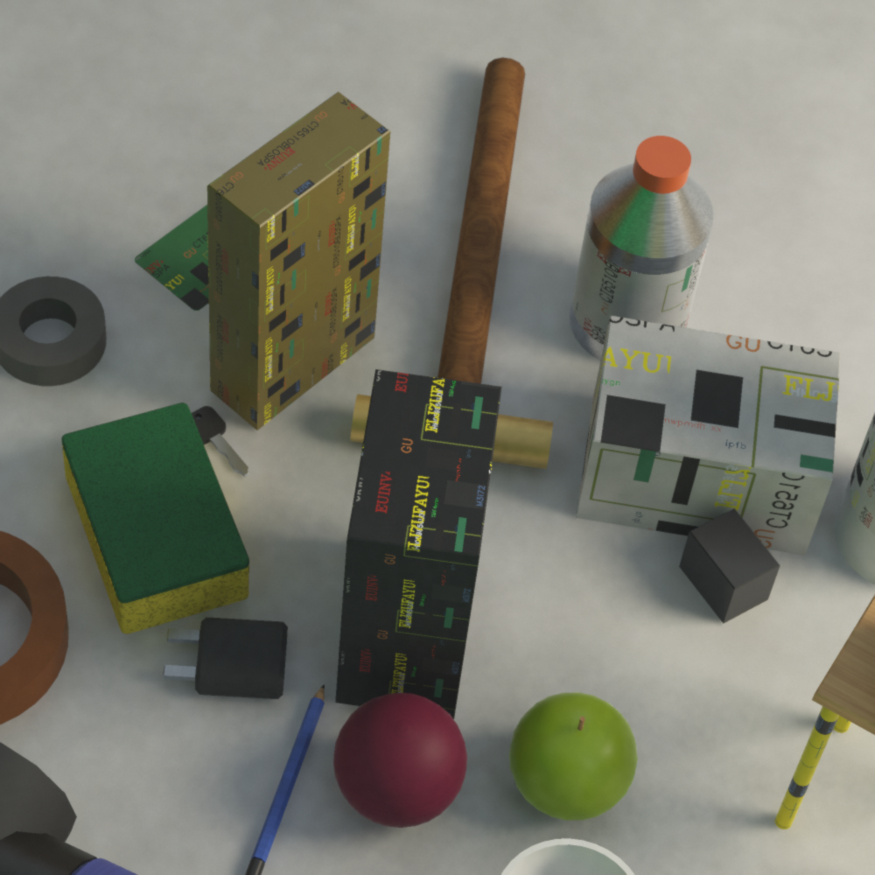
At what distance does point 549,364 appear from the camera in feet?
4.55

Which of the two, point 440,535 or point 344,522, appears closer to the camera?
point 440,535

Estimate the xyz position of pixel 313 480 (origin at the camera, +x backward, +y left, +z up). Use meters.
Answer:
(-1.331, 0.068, -0.024)

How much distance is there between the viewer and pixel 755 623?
1298mm

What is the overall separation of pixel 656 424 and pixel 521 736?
0.19 m

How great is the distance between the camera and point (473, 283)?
1386mm

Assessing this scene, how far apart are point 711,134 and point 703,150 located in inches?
0.61

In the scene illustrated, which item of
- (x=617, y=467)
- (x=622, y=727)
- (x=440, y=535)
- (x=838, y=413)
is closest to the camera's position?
(x=440, y=535)

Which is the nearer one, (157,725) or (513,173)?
(157,725)

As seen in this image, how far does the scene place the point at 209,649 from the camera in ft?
4.09

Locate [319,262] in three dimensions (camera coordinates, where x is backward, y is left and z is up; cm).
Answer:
(-127.5, 6.2, 9.3)

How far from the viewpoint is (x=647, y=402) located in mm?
1283

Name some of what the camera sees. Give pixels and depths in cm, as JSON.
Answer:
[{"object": "box", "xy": [416, 537], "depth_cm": 112.3}, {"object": "bottle", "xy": [641, 244], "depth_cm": 130.5}]

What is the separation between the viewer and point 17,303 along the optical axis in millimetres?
1363

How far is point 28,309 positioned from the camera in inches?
53.76

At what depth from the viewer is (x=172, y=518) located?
126.5 centimetres

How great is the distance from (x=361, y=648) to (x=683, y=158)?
12.55 inches

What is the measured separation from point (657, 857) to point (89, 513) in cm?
34.4
